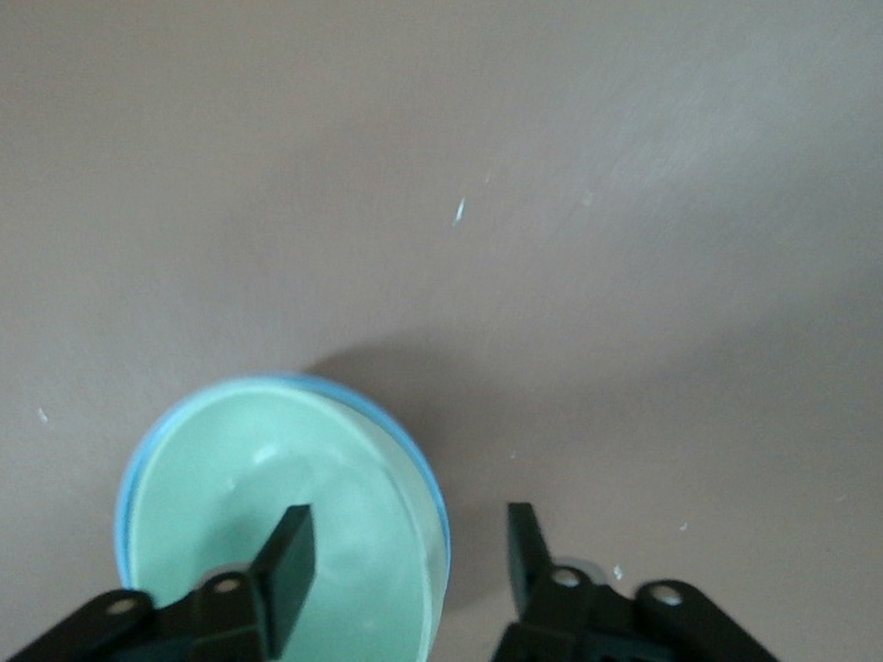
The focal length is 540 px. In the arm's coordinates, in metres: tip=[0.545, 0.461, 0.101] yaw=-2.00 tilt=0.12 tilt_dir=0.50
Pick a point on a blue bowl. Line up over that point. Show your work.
Blue bowl: pixel (414, 448)
Where the gripper would land: (420, 499)
Gap right in the picture ≈ -0.006 m
Gap up in the picture ≈ 0.009 m
Picture right, in the arm's axes = (cos(yaw), sin(yaw)) = (cos(-2.00), sin(-2.00)) = (-0.416, -0.909)
Picture up, in the arm's axes = (-sin(yaw), cos(yaw)) = (0.909, -0.416)
Move = gap right × picture right + gap up × picture up = -0.006 × (-0.416, -0.909) + 0.009 × (0.909, -0.416) = (0.011, 0.002) m
New position = tip + move = (0.545, 0.461) + (0.011, 0.002) = (0.556, 0.463) m
Distance to move = √(0.011² + 0.002²) = 0.011 m
Lined up to begin with (within 0.02 m)? 0.011 < 0.02, so yes
